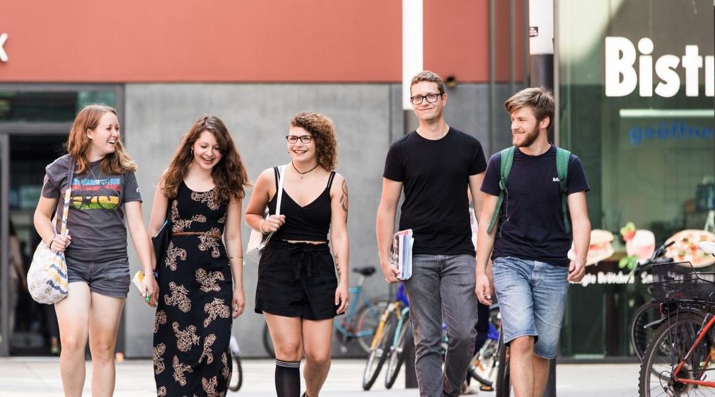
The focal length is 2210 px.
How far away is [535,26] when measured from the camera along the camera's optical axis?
14273mm

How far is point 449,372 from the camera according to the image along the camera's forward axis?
1264cm

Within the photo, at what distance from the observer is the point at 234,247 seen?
41.2 feet

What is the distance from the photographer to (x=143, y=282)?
1213 cm

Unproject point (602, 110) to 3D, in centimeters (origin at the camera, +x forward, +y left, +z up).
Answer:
(2334, -259, 94)

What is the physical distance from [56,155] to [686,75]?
25.2 feet

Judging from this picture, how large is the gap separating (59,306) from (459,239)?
227cm

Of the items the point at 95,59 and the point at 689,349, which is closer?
the point at 689,349

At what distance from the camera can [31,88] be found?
1013 inches

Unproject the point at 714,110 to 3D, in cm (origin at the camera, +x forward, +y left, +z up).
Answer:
(2331, -377, 93)

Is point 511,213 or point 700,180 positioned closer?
point 511,213

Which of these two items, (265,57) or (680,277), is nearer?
(680,277)

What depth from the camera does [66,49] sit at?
25.7 metres

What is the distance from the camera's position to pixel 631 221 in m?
23.4

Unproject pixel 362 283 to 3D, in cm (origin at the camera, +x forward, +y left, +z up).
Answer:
(2684, -6, -103)

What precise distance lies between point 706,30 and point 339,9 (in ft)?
16.2

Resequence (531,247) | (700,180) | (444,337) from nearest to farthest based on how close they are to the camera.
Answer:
(531,247) → (444,337) → (700,180)

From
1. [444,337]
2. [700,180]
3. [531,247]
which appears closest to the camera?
[531,247]

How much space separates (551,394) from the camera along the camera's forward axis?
1347 cm

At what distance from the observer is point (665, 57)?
23.2 meters

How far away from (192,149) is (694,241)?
459 inches

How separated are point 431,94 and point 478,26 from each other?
555 inches

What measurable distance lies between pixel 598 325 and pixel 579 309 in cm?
27
